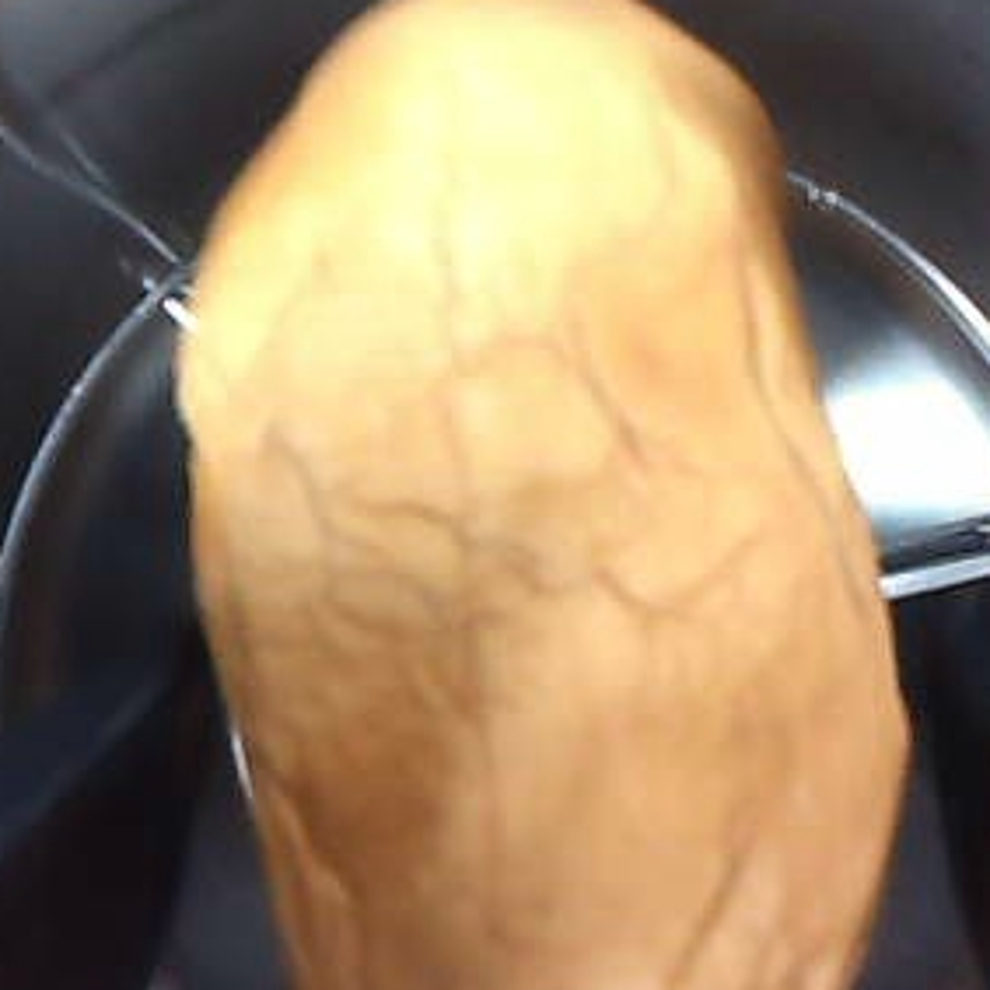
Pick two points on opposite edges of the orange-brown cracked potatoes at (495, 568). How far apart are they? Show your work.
Actual span: about 4.3 cm
Endpoints: (207, 637), (850, 484)
Span in the image = sqrt((850 - 207)^2 + (637 - 484)^2) = 661 px
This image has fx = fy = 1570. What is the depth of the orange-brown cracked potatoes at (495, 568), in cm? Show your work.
Depth = focal length * actual span / span in the image = 1570 * 4.3 / 661 = 10.2 cm
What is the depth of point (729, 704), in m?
0.097
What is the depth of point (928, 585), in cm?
15.1
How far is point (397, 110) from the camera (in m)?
0.105
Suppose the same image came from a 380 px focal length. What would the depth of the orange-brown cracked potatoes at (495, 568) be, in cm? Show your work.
Depth = focal length * actual span / span in the image = 380 * 4.3 / 661 = 2.5 cm
